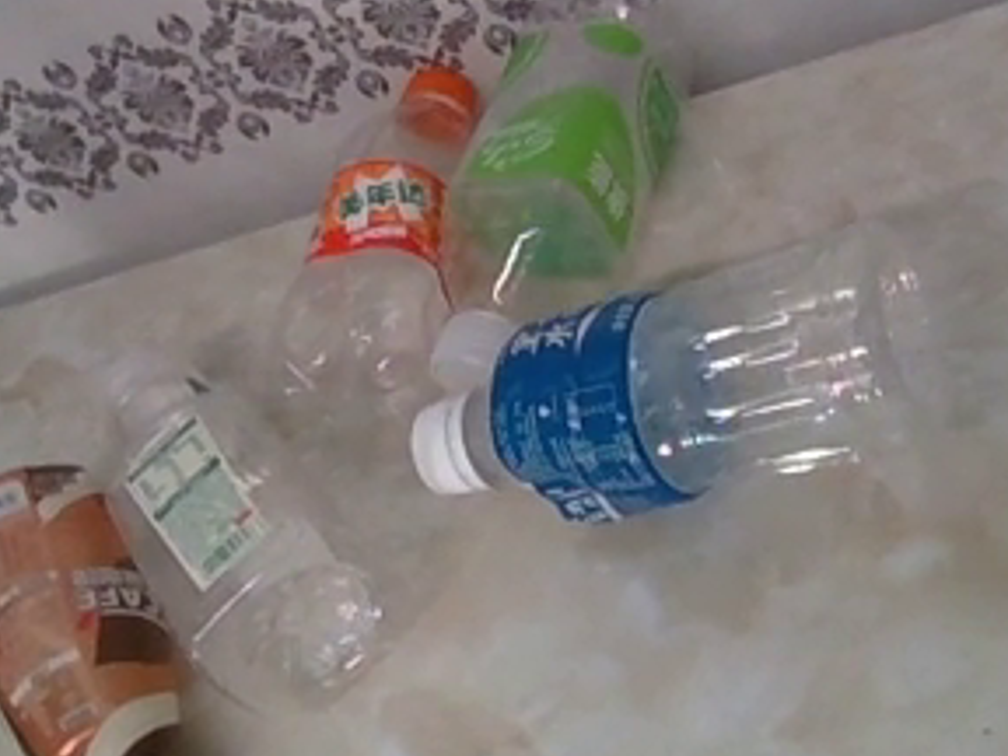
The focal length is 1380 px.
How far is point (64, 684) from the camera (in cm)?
41.4
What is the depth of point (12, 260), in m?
0.662
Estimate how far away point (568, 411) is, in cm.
38.2
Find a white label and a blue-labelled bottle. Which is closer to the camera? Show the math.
White label: pixel (180, 481), depth ≈ 43.2 cm
Blue-labelled bottle: pixel (624, 407), depth ≈ 37.3 cm
Compare the depths: 37.3 < 43.2
Closer to the camera: blue-labelled bottle
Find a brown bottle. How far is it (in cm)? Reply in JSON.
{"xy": [71, 638], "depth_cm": 42.3}
